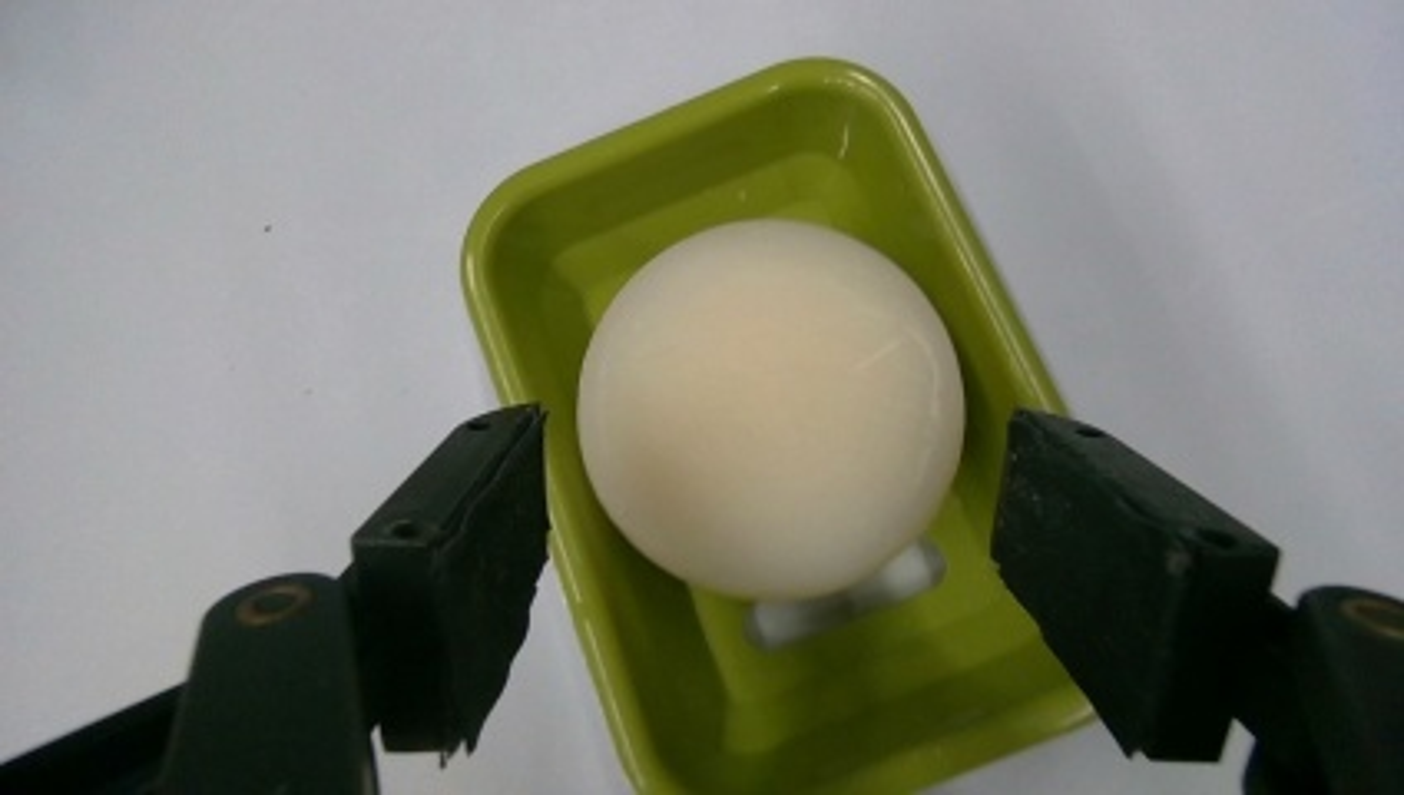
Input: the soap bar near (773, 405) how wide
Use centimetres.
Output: Approximately 6.5 centimetres.
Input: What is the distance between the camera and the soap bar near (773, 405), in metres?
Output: 0.112 metres.
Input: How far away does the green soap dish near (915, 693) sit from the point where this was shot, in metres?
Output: 0.130 metres from the camera.
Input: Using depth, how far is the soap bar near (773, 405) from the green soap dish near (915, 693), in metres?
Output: 0.062 metres or so.
